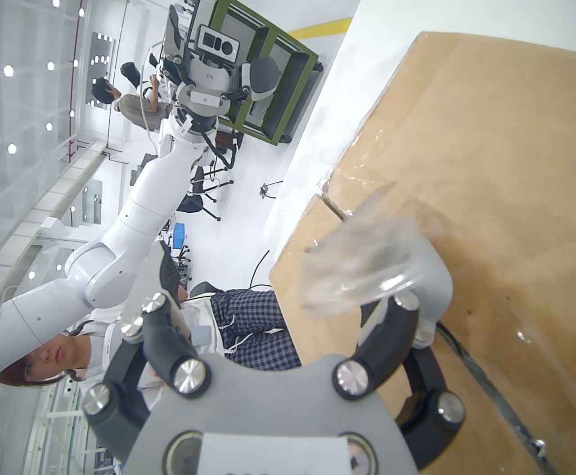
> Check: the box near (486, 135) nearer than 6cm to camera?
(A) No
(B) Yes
A
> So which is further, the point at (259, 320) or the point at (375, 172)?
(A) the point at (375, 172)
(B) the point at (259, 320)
B
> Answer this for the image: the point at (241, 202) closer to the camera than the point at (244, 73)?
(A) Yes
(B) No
B
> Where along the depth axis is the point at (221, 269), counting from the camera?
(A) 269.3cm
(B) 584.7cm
A
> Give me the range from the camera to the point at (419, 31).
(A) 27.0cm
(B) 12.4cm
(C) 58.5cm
A
